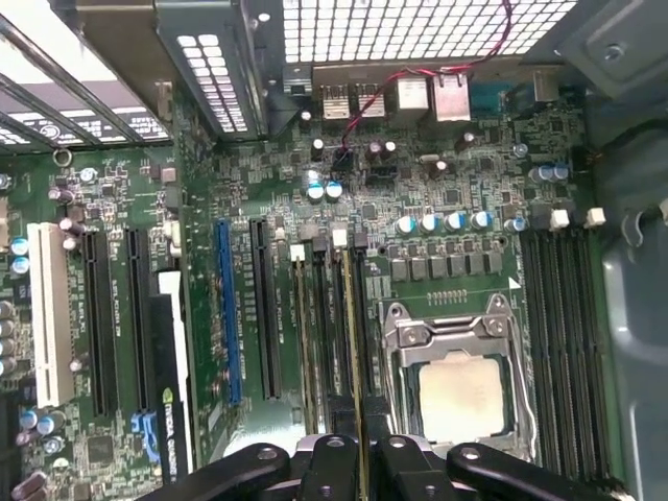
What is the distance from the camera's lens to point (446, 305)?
220 mm

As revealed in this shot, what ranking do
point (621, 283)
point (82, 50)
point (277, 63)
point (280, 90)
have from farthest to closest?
point (621, 283) → point (280, 90) → point (277, 63) → point (82, 50)

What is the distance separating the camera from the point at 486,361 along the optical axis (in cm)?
21.4

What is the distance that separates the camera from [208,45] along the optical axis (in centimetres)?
12.6

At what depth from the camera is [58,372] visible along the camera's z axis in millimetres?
191

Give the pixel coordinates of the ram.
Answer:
(351,334)

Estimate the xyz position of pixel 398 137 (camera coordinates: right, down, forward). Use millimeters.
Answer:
(35, -64, 223)

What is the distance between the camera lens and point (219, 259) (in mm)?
198

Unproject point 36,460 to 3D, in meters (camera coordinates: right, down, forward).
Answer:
(-0.146, 0.100, 0.200)

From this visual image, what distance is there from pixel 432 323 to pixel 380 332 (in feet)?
0.09

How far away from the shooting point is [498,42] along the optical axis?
0.587 ft

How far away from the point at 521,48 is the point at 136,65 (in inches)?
6.37

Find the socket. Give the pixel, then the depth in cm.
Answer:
(459, 390), 21.2 cm

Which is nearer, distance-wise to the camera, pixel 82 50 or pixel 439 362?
pixel 82 50

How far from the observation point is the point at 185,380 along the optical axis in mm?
141

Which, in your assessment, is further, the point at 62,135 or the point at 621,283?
the point at 621,283

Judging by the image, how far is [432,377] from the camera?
0.21 m

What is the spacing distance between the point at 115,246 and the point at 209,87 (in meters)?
0.10

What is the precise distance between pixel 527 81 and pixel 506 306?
11.8cm
